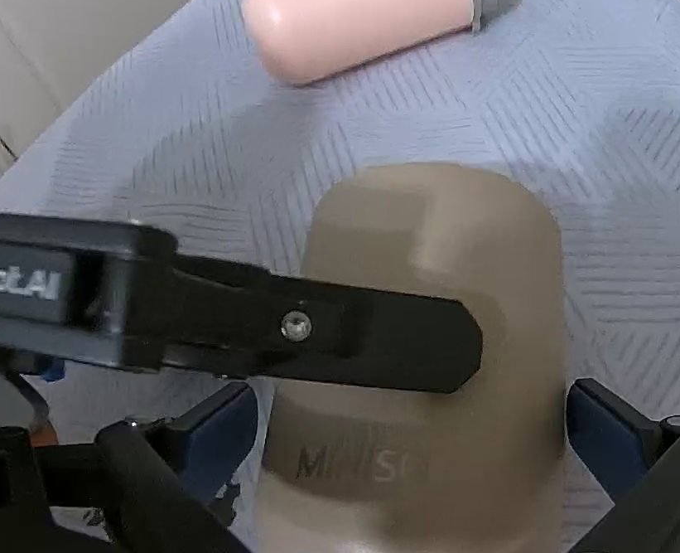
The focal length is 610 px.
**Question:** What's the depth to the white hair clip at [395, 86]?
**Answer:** White hair clip not found

**Question:** Report the depth value at pixel [249, 105].
**Answer:** ~300 mm

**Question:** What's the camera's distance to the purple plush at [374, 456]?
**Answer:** Can't see any purple plush

